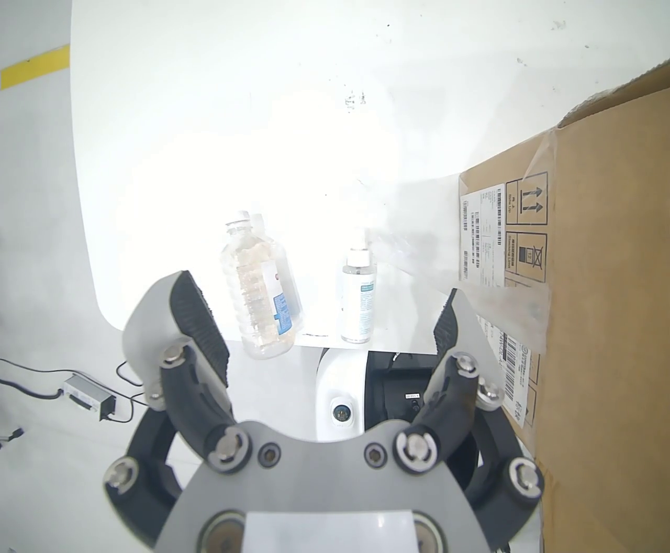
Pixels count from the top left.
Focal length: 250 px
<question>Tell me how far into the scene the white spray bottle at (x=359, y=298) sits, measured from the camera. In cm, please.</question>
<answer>30.0cm</answer>
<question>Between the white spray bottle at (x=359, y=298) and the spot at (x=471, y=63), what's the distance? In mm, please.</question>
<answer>296mm</answer>
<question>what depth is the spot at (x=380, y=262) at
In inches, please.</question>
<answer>12.7in</answer>
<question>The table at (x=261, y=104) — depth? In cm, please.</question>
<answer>30.4cm</answer>
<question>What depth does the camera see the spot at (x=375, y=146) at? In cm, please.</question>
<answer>29.6cm</answer>
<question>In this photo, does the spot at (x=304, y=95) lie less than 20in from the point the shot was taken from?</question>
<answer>yes</answer>
